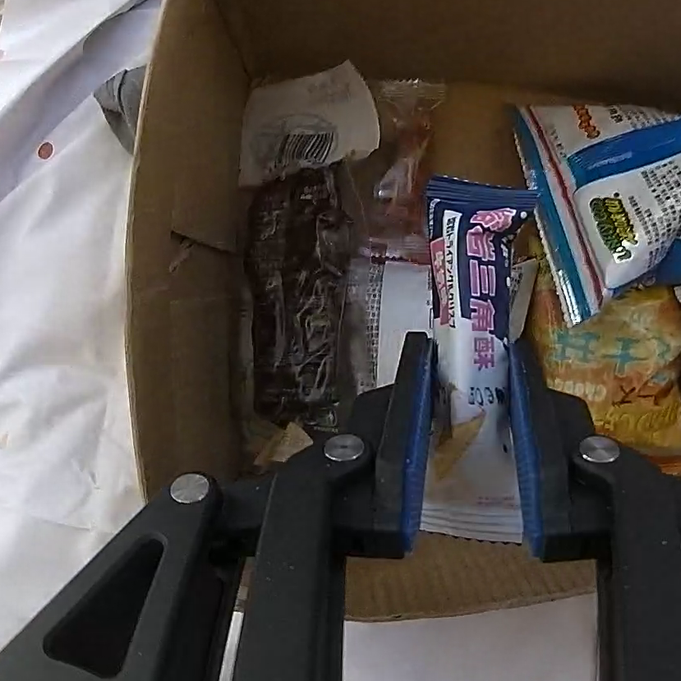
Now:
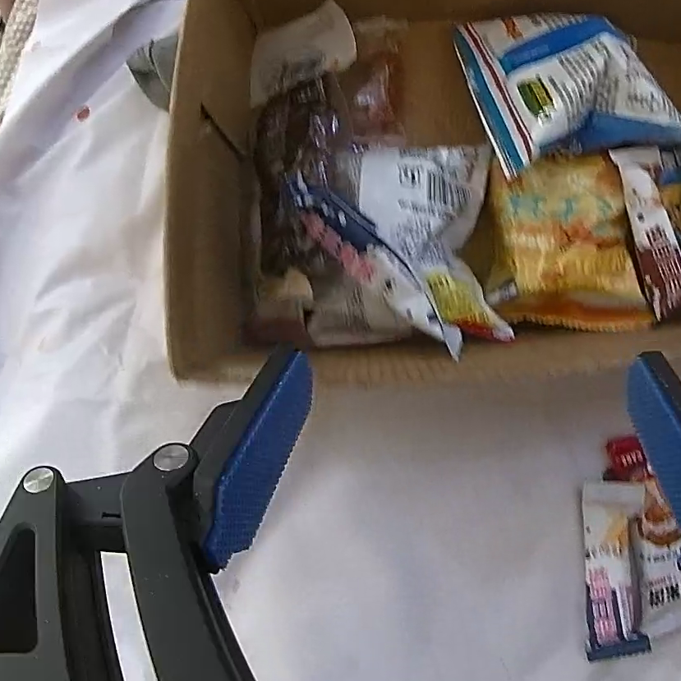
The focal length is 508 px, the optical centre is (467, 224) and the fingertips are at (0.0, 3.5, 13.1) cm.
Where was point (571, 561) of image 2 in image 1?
out of view
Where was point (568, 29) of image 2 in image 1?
[654, 129]
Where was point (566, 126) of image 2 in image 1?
[646, 262]
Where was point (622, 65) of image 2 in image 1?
out of view
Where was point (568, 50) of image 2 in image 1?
[657, 164]
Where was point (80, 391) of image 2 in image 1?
[50, 510]
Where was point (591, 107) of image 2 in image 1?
[675, 238]
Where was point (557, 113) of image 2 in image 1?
[638, 247]
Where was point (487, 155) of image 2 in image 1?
[533, 276]
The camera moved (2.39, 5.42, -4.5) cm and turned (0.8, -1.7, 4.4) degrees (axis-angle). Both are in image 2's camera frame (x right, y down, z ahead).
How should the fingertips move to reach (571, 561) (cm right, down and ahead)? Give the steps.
Match in image 1: out of view, so can't triangulate
Estimated depth ≈ 18.9 cm
Right of the camera ≈ 4.7 cm
Down from the camera ≈ 15.3 cm
Offset = (right, down, depth) - fingertips = (4.7, 15.3, 18.9) - (0.0, 3.5, 13.1) = (4.7, 11.8, 5.8) cm
Would the fingertips close on that exact spot? no
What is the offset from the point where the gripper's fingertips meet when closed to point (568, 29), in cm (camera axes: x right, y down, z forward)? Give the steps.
Match in image 1: (654, 129)
Lens distortion: too large to triangulate
Estimated depth ≈ 22.9 cm
Right of the camera ≈ 4.9 cm
Down from the camera ≈ -9.4 cm
Offset = (right, down, depth) - fingertips = (4.9, -9.4, 22.9) - (0.0, 3.5, 13.1) = (4.9, -12.9, 9.8) cm
Would the fingertips close on that exact spot? no
